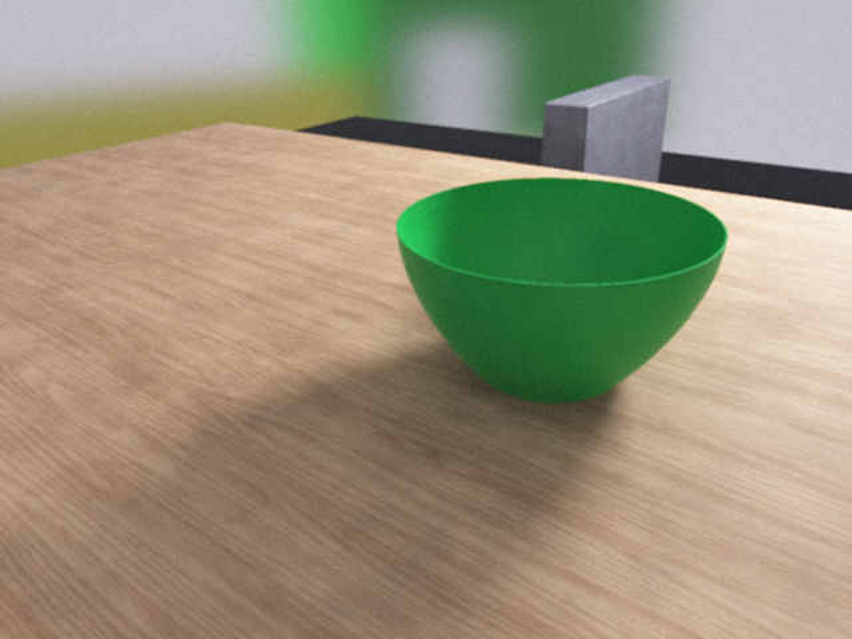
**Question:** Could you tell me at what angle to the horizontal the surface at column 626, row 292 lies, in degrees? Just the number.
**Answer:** 84

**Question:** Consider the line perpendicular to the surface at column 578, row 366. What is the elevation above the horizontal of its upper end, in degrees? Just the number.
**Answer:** 28

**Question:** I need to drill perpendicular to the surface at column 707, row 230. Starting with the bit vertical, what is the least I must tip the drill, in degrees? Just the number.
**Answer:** 83

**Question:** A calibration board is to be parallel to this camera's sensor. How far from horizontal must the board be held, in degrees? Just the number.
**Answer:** 63

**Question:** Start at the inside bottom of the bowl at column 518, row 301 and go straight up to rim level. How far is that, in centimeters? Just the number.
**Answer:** 11.2

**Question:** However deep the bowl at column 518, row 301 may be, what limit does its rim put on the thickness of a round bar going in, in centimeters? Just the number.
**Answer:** 21.8

